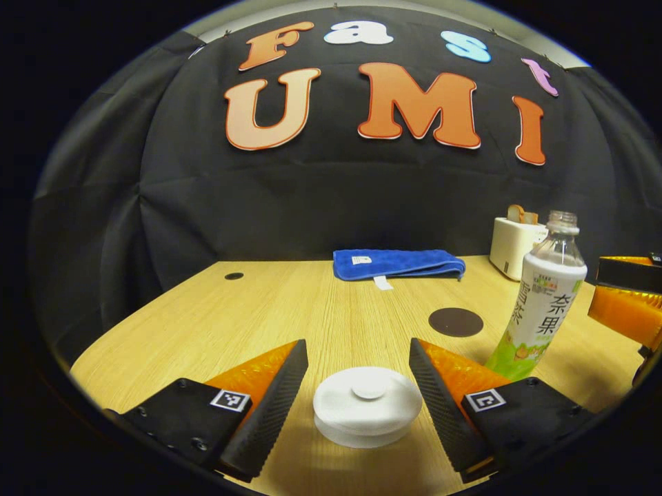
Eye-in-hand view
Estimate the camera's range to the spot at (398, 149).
548 millimeters

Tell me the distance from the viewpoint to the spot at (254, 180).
628 millimeters

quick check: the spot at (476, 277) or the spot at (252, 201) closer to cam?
the spot at (476, 277)

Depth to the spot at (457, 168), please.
530 millimeters

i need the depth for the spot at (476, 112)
444 millimeters

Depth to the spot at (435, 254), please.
580 millimeters

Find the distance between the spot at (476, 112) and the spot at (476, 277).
578 millimeters

